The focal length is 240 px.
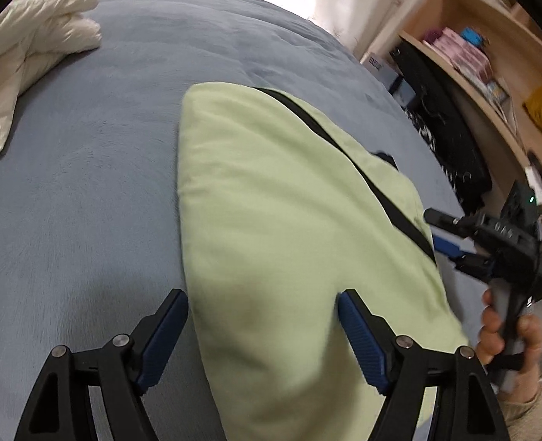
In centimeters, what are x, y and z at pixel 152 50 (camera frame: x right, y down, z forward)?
(-16.1, -24.0, 24.1)

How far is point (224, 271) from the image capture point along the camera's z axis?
115mm

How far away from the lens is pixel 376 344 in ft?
0.236

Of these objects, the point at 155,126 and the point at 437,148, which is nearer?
the point at 155,126

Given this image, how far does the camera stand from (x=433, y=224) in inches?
8.83

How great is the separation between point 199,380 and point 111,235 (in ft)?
0.352

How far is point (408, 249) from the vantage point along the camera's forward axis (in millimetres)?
199

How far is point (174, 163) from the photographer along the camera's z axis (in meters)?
0.179

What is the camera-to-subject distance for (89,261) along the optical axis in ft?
0.385

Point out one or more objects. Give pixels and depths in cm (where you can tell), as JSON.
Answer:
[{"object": "cream puffy jacket", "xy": [18, 69]}, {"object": "blue bed cover", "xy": [69, 216], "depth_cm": 12.1}]

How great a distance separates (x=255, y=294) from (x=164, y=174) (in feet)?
0.395

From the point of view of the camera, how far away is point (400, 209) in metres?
0.235

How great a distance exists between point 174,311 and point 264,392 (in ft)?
0.186

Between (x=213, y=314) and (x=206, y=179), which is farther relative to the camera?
(x=206, y=179)

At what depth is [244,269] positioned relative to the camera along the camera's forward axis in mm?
115

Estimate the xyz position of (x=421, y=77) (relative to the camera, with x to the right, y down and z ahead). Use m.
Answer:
(0.617, -0.588, 0.698)

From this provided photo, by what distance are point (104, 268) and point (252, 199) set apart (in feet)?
0.336

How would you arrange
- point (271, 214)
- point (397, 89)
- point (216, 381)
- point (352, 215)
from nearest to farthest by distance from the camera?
point (216, 381) → point (271, 214) → point (352, 215) → point (397, 89)
